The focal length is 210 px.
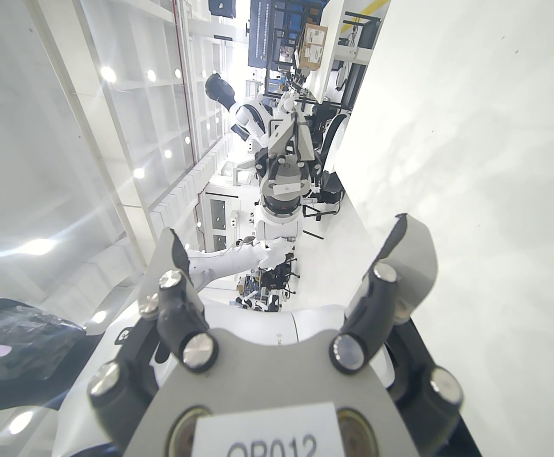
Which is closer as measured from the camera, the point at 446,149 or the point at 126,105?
the point at 446,149

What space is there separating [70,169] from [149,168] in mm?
1468

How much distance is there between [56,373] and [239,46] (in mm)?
6305

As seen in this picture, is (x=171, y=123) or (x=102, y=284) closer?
(x=102, y=284)

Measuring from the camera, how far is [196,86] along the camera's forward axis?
505.7 cm

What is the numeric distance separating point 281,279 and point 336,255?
179.7cm

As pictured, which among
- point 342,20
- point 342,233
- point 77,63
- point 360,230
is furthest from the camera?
point 77,63

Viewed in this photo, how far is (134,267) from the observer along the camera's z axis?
4.260 metres

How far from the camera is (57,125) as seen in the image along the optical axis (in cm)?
262.7

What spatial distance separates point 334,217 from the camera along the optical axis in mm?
2508

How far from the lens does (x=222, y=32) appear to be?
14.823ft

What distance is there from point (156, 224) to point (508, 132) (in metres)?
5.216

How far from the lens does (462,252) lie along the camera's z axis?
0.200 metres

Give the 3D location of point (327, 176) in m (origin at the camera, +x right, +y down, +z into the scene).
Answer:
(0.462, -0.397, 1.862)

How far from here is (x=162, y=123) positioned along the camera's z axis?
4424mm

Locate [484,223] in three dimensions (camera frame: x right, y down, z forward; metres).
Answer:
(0.192, 0.005, 0.183)

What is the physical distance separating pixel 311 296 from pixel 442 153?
3.022 m

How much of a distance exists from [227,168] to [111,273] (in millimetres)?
4015

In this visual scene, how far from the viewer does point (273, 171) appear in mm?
245

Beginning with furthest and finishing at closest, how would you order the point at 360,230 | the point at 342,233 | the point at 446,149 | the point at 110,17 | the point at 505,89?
the point at 110,17 → the point at 342,233 → the point at 360,230 → the point at 446,149 → the point at 505,89

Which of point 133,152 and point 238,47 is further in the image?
point 238,47

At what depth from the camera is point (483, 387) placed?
16.5 centimetres

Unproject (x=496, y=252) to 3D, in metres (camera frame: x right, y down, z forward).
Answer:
(0.190, 0.030, 0.171)
